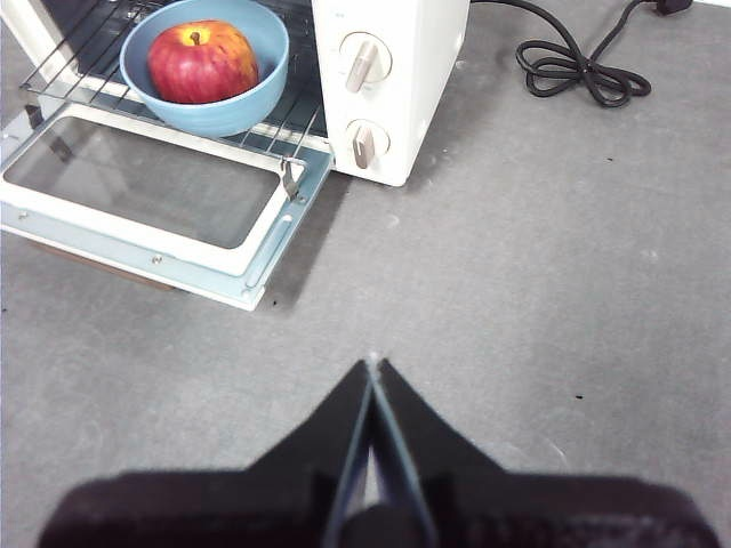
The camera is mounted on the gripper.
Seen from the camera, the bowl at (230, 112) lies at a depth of 14.0 inches.
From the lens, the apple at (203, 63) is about 13.9 inches away.
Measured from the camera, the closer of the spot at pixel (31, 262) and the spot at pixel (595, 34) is the spot at pixel (31, 262).
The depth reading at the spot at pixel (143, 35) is 14.9 inches.
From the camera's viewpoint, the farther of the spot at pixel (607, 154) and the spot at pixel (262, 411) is the spot at pixel (607, 154).
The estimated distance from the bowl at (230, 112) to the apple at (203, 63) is 1.5 inches.
